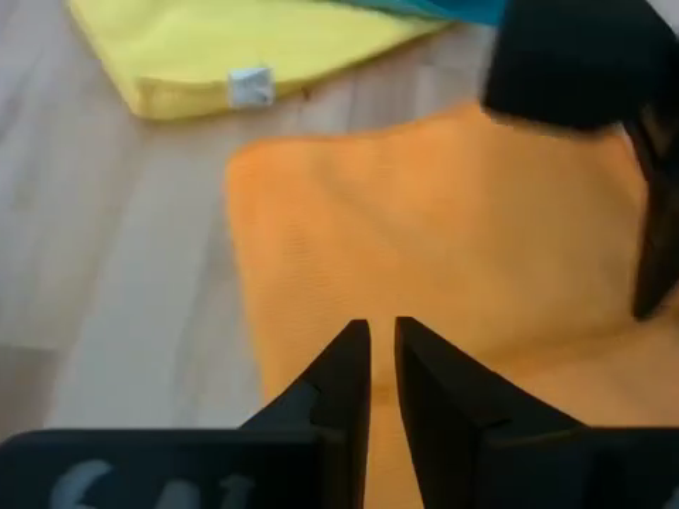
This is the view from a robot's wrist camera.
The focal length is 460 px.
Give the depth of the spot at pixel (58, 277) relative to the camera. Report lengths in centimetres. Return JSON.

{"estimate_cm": 19.6}

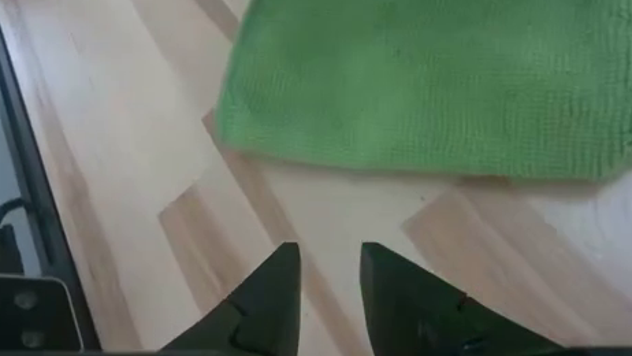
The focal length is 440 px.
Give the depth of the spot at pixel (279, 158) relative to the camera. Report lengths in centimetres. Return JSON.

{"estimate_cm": 18.9}

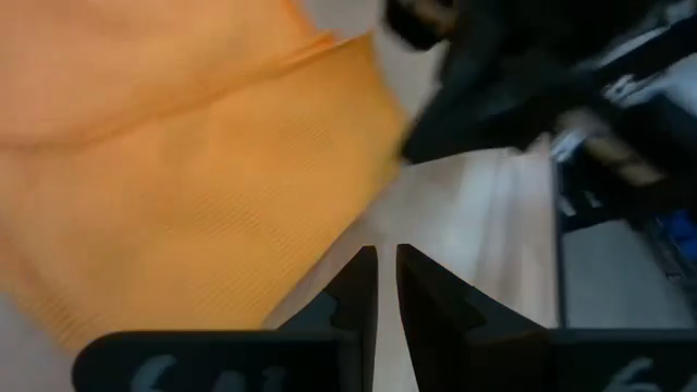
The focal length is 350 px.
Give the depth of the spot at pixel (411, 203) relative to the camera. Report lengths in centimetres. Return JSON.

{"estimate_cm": 22.8}

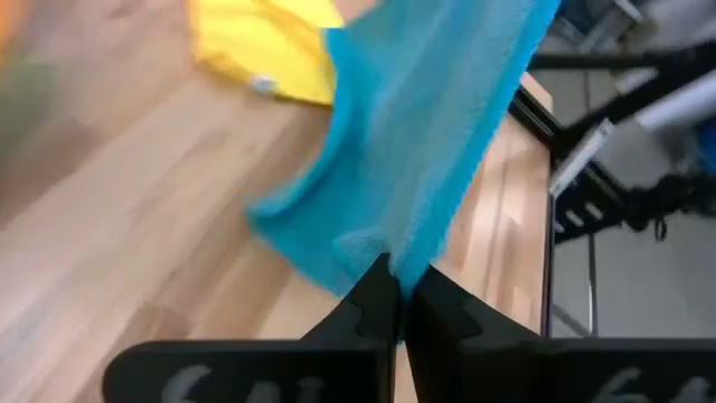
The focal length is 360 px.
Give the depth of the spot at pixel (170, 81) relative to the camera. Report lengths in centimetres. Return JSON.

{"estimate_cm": 32.0}

